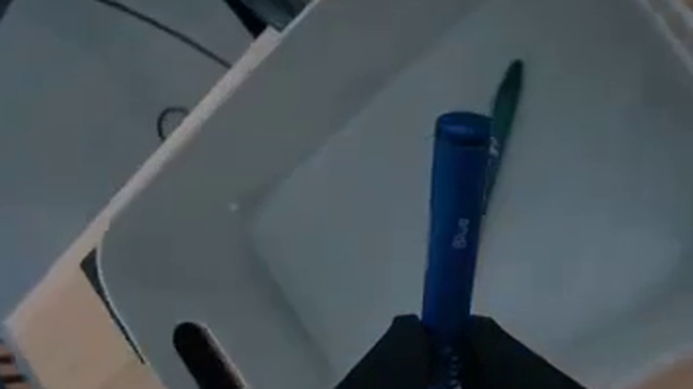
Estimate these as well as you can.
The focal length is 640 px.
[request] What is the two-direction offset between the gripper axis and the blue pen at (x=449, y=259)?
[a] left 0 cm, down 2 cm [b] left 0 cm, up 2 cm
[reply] b
